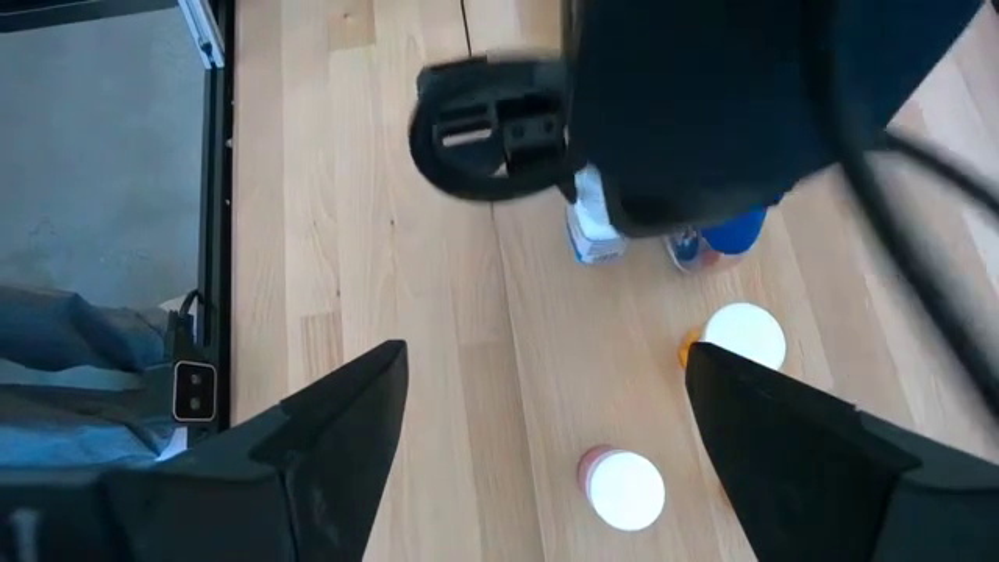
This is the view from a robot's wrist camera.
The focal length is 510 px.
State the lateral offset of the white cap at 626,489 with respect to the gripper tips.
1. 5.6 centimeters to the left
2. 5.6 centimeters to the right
2. 5.6 centimeters to the right

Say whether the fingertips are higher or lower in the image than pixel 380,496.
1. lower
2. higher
2. higher

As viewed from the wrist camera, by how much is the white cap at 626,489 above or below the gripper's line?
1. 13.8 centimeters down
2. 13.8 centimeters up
1. 13.8 centimeters down

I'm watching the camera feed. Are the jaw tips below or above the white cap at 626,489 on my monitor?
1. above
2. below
1. above

